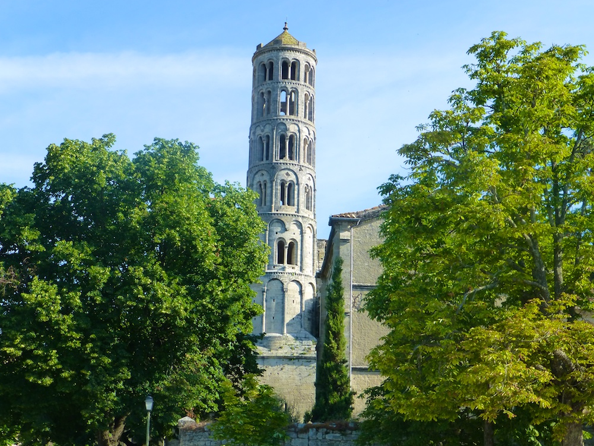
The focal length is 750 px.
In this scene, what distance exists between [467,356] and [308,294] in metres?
41.4

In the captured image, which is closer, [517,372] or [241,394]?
[517,372]

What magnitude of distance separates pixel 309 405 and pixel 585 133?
34490 mm

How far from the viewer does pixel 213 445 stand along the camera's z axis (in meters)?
24.7

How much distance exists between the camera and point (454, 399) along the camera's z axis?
634 inches

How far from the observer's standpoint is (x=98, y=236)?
2557cm

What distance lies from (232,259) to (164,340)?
11.9 feet

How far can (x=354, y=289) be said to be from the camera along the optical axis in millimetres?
38709

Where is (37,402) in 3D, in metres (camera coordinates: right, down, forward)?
(-8.20, 5.69, 23.61)

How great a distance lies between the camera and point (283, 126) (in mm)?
60725

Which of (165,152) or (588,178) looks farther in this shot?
(165,152)

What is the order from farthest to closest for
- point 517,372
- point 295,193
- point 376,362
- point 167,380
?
1. point 295,193
2. point 167,380
3. point 376,362
4. point 517,372

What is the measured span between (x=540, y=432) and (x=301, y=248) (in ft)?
124

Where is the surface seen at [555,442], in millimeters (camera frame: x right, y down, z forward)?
(6861, 5822, 19760)

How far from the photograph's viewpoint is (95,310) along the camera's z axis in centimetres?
2405

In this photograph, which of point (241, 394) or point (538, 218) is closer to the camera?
point (538, 218)

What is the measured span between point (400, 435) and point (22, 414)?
1188 cm

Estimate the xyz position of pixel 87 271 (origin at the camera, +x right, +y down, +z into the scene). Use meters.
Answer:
(-6.65, 1.55, 23.71)

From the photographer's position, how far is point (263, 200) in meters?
58.6

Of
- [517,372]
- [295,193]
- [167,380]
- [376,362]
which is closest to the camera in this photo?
[517,372]

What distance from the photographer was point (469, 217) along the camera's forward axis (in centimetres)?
1658

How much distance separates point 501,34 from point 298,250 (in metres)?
40.1

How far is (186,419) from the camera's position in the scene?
82.7ft
